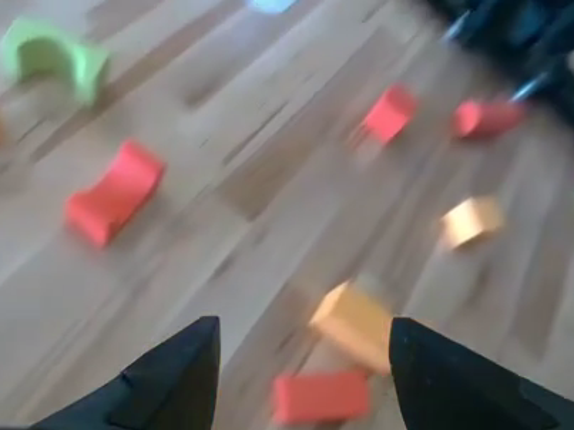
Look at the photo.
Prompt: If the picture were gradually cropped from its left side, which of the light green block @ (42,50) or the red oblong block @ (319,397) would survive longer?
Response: the red oblong block

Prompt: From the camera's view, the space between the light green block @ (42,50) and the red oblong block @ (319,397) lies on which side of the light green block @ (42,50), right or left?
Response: right

